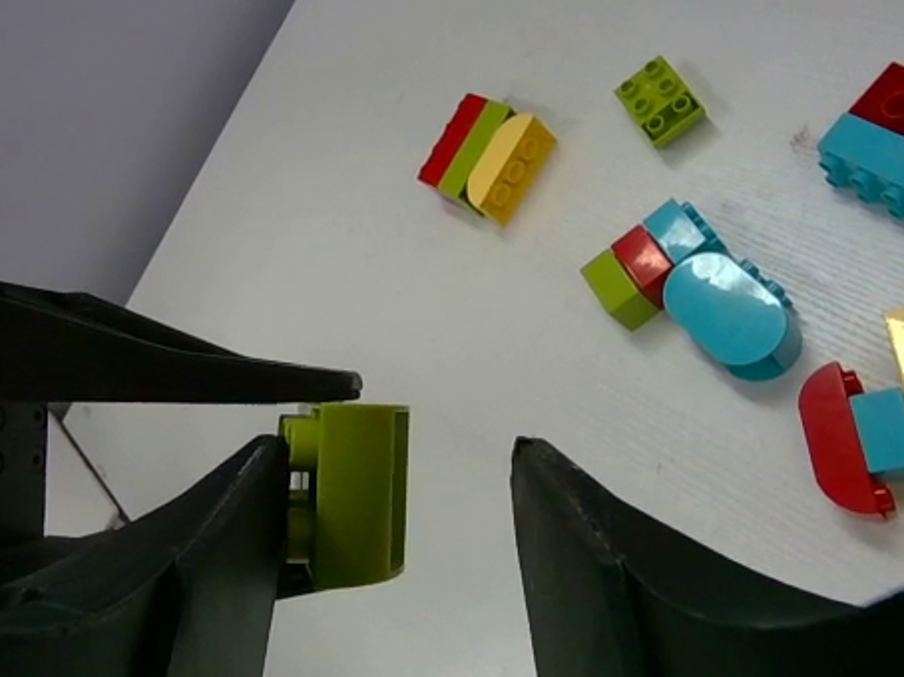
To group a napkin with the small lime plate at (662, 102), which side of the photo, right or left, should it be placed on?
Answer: right
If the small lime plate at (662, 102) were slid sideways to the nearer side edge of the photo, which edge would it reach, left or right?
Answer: right
